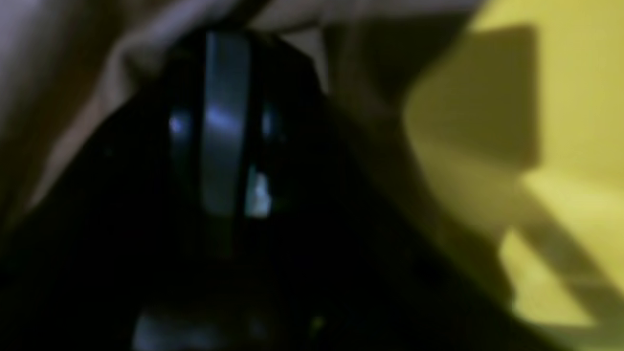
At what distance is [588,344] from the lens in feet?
0.434

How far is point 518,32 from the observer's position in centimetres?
12.6

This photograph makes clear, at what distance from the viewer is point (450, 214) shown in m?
0.132

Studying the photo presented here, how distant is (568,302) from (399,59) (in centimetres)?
6.6

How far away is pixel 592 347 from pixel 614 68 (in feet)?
0.203

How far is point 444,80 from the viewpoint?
0.415ft

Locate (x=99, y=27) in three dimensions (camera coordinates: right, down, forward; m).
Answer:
(-0.053, -0.037, 0.120)

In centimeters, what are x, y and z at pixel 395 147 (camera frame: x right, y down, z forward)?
(1.9, -0.7, 12.7)

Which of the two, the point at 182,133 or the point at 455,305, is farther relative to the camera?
the point at 182,133

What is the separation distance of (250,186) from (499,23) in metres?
0.070

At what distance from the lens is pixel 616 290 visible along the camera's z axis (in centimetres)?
13.0

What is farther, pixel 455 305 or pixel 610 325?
pixel 610 325

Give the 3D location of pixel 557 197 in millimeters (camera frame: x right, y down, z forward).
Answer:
(54, 4, 130)

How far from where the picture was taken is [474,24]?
0.408 ft

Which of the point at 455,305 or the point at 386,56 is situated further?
the point at 386,56

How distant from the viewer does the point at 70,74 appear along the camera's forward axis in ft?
0.399

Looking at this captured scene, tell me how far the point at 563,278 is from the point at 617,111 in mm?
39

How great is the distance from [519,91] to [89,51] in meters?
0.103

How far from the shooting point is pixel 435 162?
0.130m

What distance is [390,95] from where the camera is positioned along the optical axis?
12.5 cm
